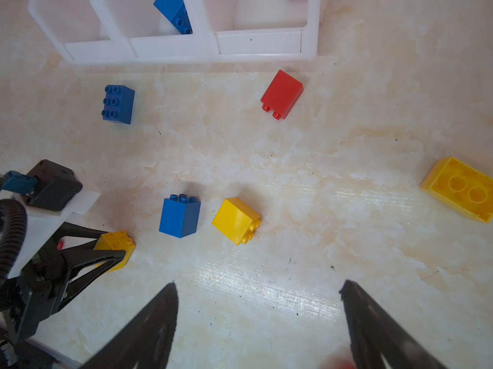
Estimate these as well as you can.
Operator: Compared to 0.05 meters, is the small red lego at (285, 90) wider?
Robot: no
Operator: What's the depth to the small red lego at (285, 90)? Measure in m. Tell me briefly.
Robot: 0.228 meters, roughly.
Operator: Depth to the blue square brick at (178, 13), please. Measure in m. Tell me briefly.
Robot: Maybe 0.251 meters.
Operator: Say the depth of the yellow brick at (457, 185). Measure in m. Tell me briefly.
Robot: Around 0.176 meters.
